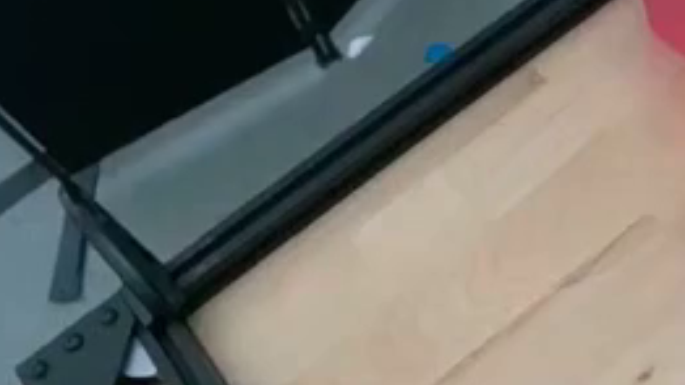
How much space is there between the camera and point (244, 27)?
1.817m

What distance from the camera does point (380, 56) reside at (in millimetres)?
1932

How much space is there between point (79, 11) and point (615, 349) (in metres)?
1.406

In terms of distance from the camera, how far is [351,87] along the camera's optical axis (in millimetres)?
1908

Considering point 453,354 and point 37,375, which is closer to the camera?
point 453,354

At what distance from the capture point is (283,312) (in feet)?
1.446

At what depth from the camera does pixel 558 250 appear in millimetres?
403

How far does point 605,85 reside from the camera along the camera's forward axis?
1.452 feet

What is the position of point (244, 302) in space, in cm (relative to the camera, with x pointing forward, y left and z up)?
(45.3, 4.9, -5.7)

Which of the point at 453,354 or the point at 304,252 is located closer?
the point at 453,354

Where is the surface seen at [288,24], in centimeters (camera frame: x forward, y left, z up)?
(186.9, 9.9, 34.0)

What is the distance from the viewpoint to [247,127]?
1939mm

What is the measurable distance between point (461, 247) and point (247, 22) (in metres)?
1.449

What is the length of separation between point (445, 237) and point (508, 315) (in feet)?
0.184

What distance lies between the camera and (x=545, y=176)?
1.401ft

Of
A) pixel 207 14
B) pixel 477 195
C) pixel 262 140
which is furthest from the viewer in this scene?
pixel 262 140

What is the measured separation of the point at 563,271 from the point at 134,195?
1.643 m

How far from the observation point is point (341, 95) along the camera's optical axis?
1.907 metres

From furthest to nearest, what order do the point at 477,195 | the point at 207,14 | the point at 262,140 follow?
1. the point at 262,140
2. the point at 207,14
3. the point at 477,195

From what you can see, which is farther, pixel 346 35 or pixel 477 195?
pixel 346 35

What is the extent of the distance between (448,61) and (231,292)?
0.553ft

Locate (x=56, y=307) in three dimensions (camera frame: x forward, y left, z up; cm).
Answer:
(181.8, 56.1, -23.7)

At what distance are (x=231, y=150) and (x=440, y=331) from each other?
1.551 m
